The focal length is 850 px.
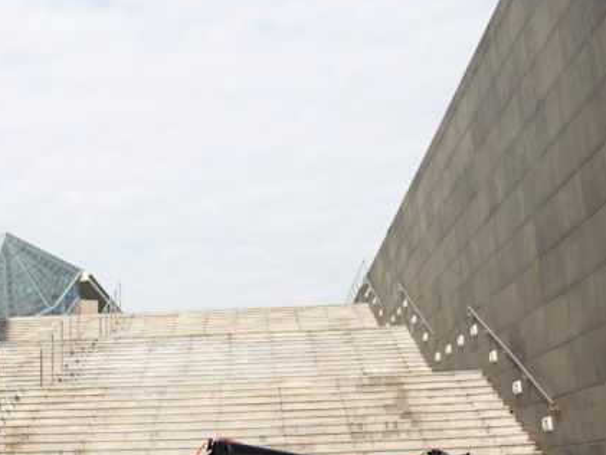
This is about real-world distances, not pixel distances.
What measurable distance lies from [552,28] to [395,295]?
49.1 feet

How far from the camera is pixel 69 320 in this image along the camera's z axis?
2320 cm

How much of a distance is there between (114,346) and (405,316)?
9.07 metres

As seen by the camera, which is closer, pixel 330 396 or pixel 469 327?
pixel 330 396

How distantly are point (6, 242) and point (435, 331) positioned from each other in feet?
160

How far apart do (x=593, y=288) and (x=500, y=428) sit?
11.6 feet

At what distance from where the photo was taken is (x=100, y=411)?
14.9 m

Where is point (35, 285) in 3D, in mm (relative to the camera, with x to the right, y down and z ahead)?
(-19933, 4348, 61158)

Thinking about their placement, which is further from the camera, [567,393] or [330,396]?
[330,396]

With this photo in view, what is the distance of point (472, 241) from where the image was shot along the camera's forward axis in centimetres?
1829

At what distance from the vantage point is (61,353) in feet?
64.1

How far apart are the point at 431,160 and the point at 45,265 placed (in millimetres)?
47794

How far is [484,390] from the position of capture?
16.2 m

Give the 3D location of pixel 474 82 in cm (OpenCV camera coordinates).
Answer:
(338, -290, 1799)

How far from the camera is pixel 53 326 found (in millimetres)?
22557

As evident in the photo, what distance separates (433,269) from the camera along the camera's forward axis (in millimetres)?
21940

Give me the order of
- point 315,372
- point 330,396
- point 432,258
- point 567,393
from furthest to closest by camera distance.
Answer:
point 432,258 > point 315,372 > point 330,396 > point 567,393

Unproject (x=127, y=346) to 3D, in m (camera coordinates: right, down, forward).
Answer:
(-4.34, 2.94, 20.52)

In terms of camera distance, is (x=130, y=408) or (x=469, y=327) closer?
(x=130, y=408)

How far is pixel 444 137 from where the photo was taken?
20.7 meters

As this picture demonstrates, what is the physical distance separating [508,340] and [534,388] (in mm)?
1583

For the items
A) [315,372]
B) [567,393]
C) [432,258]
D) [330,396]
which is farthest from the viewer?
[432,258]

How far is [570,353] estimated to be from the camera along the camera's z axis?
12.9 m
